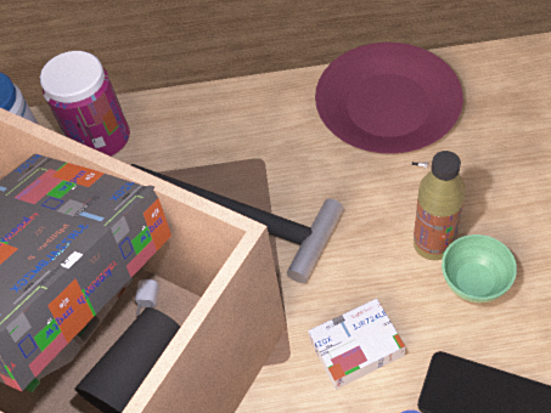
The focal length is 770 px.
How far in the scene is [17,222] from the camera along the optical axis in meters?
0.73

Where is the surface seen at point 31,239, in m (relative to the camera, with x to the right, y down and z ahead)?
(-0.217, 0.030, 0.704)

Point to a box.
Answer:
(22,267)

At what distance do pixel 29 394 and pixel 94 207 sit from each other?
270 mm

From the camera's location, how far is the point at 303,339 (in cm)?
87.3

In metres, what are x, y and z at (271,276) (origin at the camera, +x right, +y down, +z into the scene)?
(-0.003, 0.070, 0.768)

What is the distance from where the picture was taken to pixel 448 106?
3.365ft

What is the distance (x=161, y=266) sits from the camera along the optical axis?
90.1 cm

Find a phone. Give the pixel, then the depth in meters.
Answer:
[494, 402], 0.801 meters

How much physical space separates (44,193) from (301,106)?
1.388 ft

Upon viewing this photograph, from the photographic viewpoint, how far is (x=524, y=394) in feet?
2.63

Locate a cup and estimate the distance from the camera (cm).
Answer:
[128,362], 80.3 cm

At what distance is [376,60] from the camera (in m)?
1.09

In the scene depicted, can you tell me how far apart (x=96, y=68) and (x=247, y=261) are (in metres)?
0.39

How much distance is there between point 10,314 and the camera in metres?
0.63

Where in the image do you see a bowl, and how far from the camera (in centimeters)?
[478, 267], 89.7 centimeters

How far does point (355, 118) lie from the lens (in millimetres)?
1042
